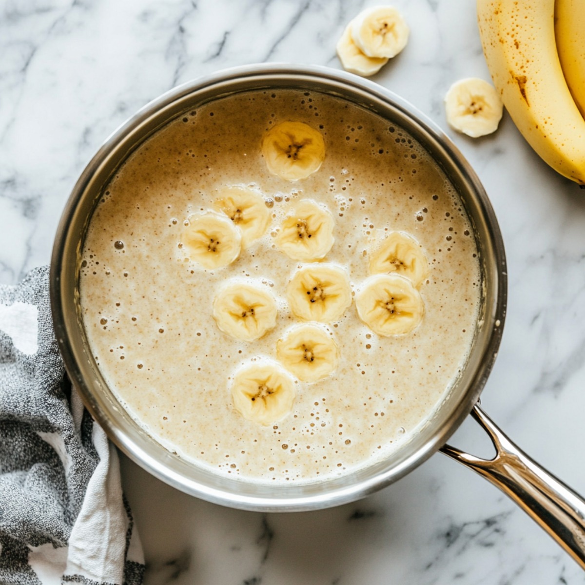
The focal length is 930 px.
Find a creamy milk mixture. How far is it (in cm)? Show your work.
Pixel: (179, 292)
Edge pixels: (83, 271), (477, 306)
Size in pixels = sqrt((477 - 83)**2 + (306 - 271)**2) = 396 px
Physical size ~ 19.8 cm
Depth = focal length * physical size / size in pixels = 930 * 19.8 / 396 = 46.5 cm
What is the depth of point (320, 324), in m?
0.461
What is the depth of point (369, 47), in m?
0.486
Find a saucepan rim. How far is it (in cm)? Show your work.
Pixel: (130, 428)
Edge pixels: (56, 330), (502, 249)
Size in pixels = sqrt((502 - 56)**2 + (330 - 249)**2) = 453 px
Physical size ~ 21.8 cm
Depth = focal length * physical size / size in pixels = 930 * 21.8 / 453 = 44.8 cm
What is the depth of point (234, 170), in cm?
46.5
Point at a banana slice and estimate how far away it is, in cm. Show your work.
Pixel: (389, 304)
Edge pixels: (360, 290), (421, 319)
Size in pixels = sqrt((421 - 360)**2 + (319 - 290)**2) = 68 px
Physical size ~ 3.3 cm
Depth = focal length * physical size / size in pixels = 930 * 3.3 / 68 = 45.1 cm
